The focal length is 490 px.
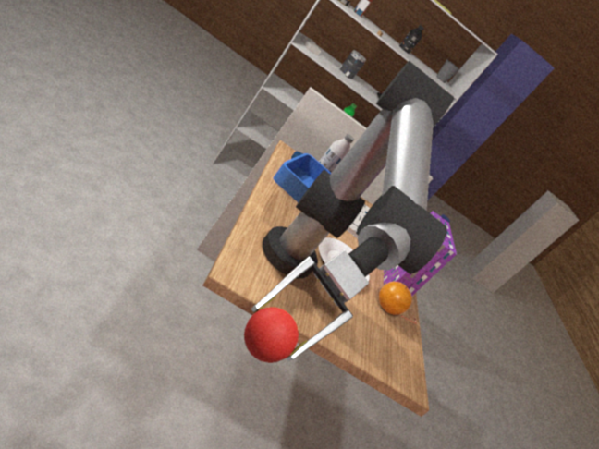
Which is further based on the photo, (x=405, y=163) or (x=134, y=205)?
(x=134, y=205)

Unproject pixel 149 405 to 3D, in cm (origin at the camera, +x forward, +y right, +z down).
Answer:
(151.4, -45.5, 54.9)

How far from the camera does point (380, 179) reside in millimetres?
1860

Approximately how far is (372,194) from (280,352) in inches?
53.72

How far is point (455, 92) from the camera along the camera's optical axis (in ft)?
8.028

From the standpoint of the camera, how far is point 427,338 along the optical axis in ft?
8.990

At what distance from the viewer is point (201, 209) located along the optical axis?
237.8 centimetres

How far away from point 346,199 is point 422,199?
225 millimetres

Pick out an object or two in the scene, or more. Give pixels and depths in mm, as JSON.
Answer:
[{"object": "bottle", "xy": [336, 152], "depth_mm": 1531}]

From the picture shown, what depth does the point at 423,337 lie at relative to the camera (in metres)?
2.724

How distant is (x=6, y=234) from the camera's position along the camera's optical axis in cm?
165.9

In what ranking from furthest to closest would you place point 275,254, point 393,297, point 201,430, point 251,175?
point 251,175, point 201,430, point 393,297, point 275,254

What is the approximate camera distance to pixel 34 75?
237.7 cm

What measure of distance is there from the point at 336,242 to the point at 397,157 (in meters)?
0.491

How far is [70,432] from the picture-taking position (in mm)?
1335

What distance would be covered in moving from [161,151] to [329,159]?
1283 millimetres

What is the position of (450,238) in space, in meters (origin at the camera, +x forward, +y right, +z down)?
(1.240, 0.391, 0.037)

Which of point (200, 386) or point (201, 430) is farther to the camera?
point (200, 386)
